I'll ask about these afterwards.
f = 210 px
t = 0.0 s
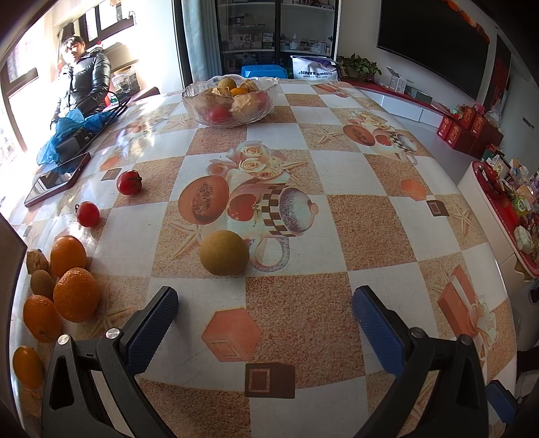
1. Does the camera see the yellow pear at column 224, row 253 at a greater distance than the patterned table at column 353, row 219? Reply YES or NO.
NO
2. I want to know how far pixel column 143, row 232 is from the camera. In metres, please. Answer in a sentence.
The depth is 0.137 m.
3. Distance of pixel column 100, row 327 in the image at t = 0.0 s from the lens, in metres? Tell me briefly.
0.093 m from the camera.
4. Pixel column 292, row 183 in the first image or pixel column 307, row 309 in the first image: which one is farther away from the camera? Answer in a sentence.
Pixel column 292, row 183 in the first image lies farther out.
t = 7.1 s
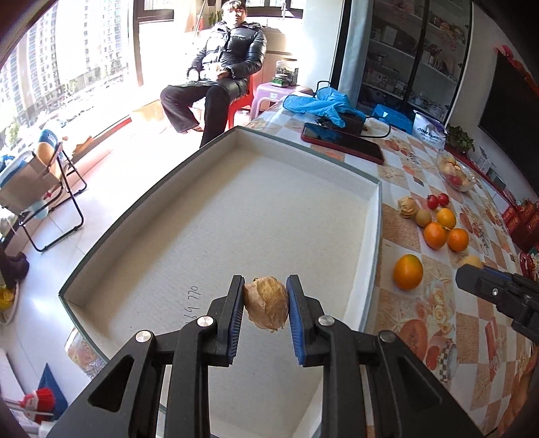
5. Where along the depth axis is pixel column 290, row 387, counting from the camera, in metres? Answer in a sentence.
The camera is 0.114 m from pixel column 290, row 387.
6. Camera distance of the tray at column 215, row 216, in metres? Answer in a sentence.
It's roughly 0.202 m from the lens.
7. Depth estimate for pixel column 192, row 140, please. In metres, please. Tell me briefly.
Looks like 1.341 m.
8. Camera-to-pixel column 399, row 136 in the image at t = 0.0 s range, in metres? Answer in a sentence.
The depth is 0.219 m.
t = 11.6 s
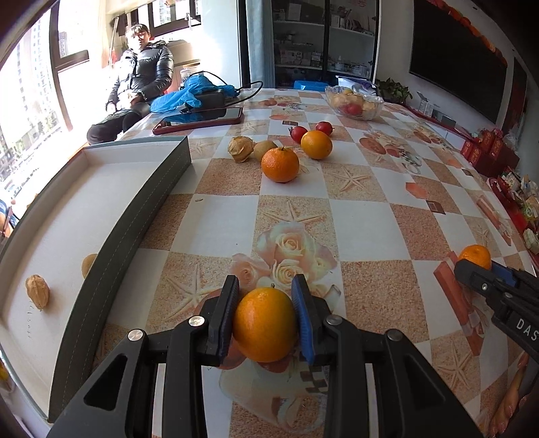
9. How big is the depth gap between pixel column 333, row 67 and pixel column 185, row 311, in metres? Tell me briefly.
1.194 m behind.
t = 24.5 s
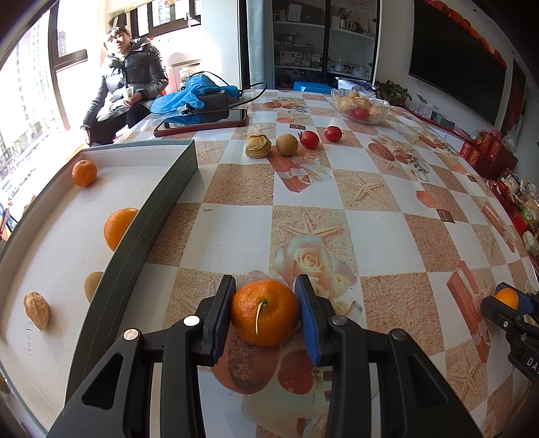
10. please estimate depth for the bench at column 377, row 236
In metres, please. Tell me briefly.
Estimated at 0.151 m.
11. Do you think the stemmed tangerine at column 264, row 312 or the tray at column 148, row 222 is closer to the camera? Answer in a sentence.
It looks like the stemmed tangerine is nearer.
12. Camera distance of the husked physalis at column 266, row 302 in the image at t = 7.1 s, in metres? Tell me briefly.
0.101 m, roughly.
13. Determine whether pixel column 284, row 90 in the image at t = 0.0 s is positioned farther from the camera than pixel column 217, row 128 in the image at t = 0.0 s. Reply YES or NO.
YES
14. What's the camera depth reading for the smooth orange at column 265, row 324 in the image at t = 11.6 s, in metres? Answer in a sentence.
The camera is 0.085 m from the smooth orange at column 265, row 324 in the image at t = 11.6 s.
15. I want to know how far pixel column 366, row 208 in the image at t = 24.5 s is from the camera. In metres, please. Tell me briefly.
0.173 m, roughly.
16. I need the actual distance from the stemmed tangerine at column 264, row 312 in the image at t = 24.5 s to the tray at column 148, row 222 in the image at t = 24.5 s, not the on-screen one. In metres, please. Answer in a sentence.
My estimate is 0.105 m.
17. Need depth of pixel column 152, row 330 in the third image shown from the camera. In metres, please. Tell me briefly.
0.105 m.
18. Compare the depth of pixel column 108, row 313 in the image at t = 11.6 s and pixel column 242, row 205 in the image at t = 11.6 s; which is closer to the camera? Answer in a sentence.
Pixel column 108, row 313 in the image at t = 11.6 s is closest.
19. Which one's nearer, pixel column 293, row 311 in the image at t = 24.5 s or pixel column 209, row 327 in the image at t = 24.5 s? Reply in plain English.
Pixel column 209, row 327 in the image at t = 24.5 s, I think.
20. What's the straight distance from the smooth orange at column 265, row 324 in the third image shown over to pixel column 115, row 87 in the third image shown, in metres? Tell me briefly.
Best guess: 1.731 m.
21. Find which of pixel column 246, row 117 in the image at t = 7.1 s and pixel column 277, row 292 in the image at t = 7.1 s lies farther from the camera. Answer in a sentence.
Pixel column 246, row 117 in the image at t = 7.1 s is the more distant one.
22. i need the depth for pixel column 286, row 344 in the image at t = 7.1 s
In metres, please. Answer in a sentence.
That's 0.135 m.
